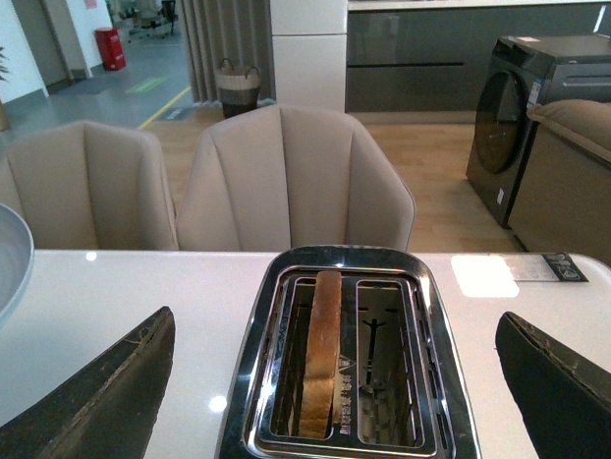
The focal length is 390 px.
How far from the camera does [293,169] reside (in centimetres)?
86.6

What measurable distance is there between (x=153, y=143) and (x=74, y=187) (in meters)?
0.22

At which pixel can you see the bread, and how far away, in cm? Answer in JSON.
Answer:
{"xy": [319, 349], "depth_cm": 23.9}

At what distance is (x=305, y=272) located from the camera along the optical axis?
35.4 centimetres

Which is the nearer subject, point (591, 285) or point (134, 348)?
point (134, 348)

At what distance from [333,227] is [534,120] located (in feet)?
4.53

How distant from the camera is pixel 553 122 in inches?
63.86

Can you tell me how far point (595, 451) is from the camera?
2.78 inches

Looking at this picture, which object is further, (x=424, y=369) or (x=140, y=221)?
(x=140, y=221)

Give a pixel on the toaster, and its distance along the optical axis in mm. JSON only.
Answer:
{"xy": [348, 280], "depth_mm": 341}

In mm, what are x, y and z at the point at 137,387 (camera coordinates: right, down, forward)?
(-35, 32, 79)

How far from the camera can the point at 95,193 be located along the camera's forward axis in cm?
84.6

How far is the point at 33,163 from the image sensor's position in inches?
32.54

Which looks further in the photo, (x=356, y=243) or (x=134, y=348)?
(x=356, y=243)

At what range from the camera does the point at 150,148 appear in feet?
2.58

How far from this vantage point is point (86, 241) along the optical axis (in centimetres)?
87.4

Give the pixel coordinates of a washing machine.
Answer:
(524, 102)

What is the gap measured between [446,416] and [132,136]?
30.49 inches

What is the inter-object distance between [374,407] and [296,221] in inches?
21.11

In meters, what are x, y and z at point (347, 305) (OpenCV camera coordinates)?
(0.034, 0.061, 0.315)
